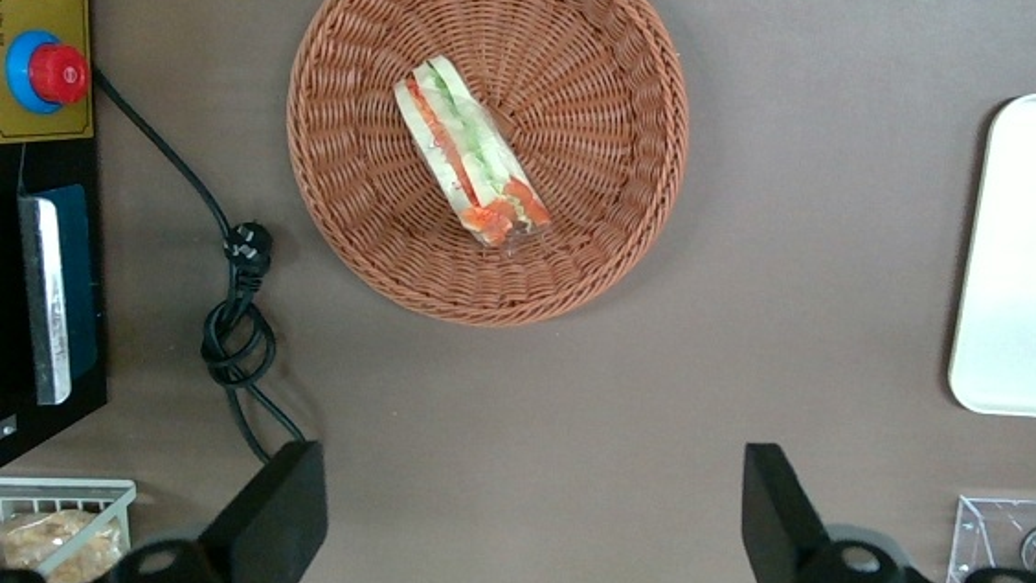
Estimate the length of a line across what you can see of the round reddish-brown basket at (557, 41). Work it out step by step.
True size ≈ 29.0 cm
Edges: (289, 122), (686, 122)
Apparent size = 686 − 289 = 397 px
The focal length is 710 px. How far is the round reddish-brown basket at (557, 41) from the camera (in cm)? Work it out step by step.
Depth = focal length × true size ÷ apparent size = 710 × 29.0 ÷ 397 = 51.9 cm
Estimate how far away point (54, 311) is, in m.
0.500
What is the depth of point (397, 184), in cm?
56.9
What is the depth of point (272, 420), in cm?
61.9
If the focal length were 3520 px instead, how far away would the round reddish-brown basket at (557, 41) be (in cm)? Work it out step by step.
Depth = focal length × true size ÷ apparent size = 3520 × 29.0 ÷ 397 = 257.1 cm
